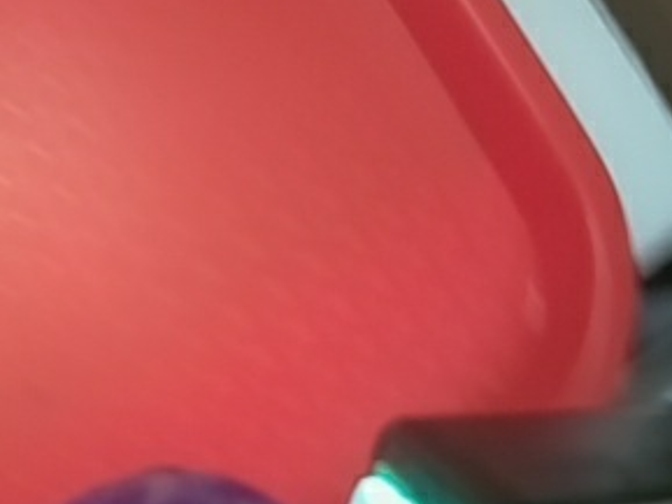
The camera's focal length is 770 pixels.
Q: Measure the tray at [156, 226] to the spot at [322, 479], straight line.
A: The tray at [156, 226] and the spot at [322, 479] sit about 73 mm from each other.
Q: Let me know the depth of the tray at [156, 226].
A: Looking through the camera, the tray at [156, 226] is about 183 mm away.
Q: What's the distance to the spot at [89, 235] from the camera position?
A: In this image, the depth of the spot at [89, 235] is roughly 177 mm.
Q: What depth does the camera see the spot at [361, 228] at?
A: Relative to the camera, the spot at [361, 228] sits at a depth of 199 mm.
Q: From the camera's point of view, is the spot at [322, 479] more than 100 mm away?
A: yep
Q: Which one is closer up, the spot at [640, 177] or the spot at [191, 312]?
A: Out of the spot at [640, 177] and the spot at [191, 312], closest to the camera is the spot at [191, 312].
